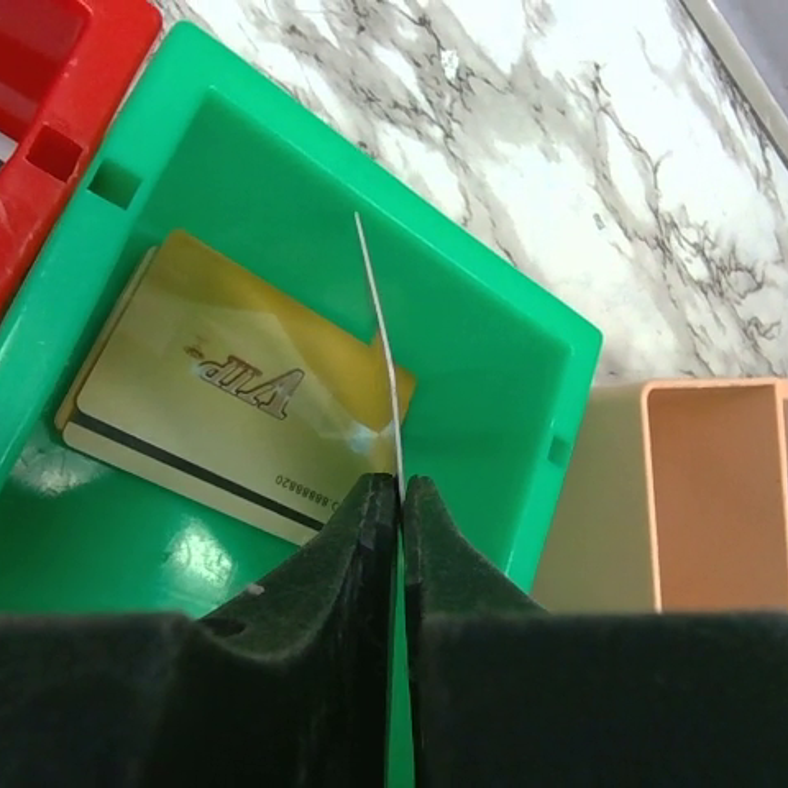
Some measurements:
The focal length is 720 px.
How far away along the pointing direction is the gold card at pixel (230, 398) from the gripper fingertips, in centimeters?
Around 4.2 cm.
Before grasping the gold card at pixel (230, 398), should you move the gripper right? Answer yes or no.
No.
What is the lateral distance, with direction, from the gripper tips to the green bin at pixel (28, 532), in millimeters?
Left 90 mm.
